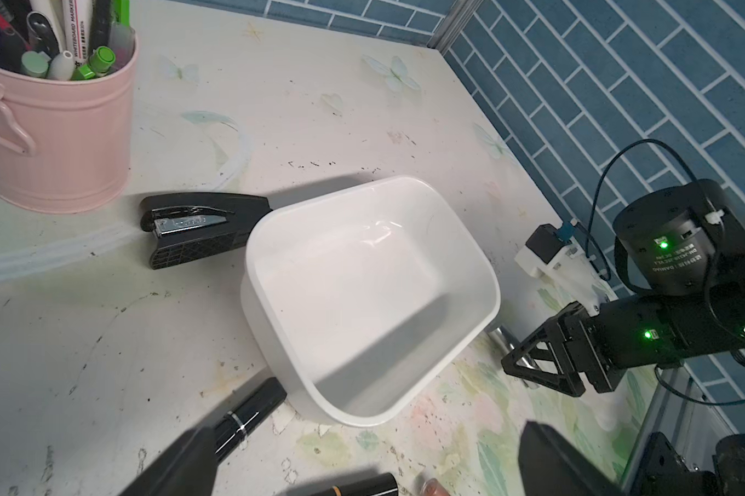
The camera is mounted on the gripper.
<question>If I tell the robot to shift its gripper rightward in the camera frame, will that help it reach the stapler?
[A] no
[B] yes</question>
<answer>A</answer>
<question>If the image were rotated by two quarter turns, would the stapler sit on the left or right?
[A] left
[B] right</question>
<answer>B</answer>
